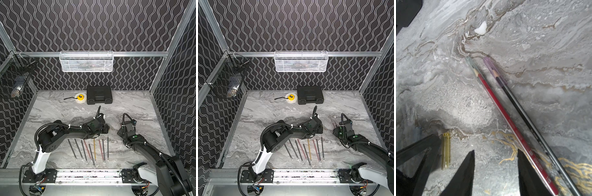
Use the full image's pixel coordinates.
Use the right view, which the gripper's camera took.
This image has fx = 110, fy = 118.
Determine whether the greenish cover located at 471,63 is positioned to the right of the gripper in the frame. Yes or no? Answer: no
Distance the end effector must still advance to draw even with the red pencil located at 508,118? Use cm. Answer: Approx. 4.6 centimetres.
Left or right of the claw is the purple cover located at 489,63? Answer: I'd say left.
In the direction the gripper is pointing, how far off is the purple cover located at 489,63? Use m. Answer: About 0.089 metres, forward only.
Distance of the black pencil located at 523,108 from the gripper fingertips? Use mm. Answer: About 60 millimetres from the black pencil located at 523,108.
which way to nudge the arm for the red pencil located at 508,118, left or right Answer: Pretty sure it's right.
